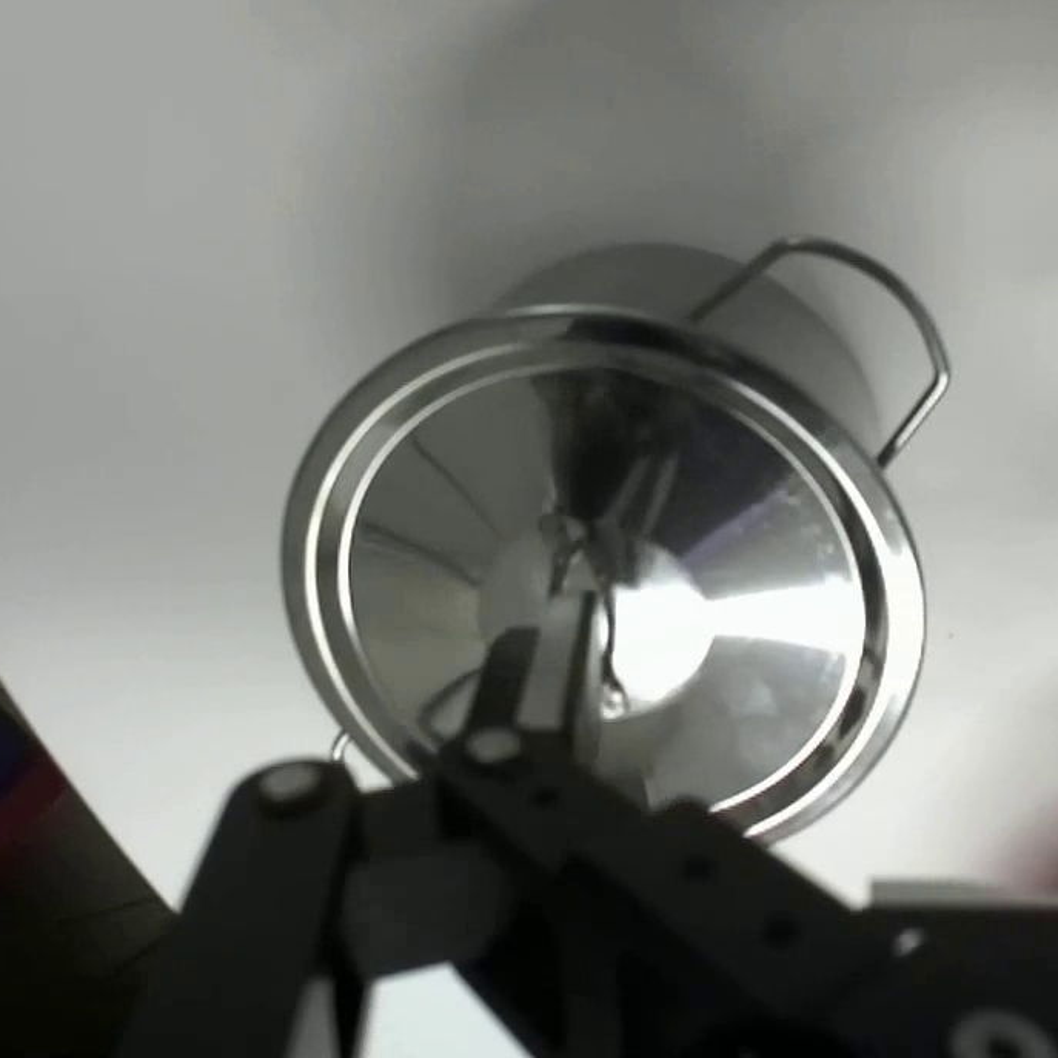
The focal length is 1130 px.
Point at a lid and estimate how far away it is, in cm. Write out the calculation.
Pixel: (562, 451)
Endpoints: (289, 511), (922, 612)
Size in pixels = sqrt((922 - 289)^2 + (612 - 511)^2) = 641 px
Physical size ≈ 9.3 cm
Depth = focal length * physical size / size in pixels = 1130 * 9.3 / 641 = 16.4 cm
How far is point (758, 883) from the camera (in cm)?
8.9
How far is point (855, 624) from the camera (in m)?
0.162
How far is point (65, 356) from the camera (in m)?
0.244
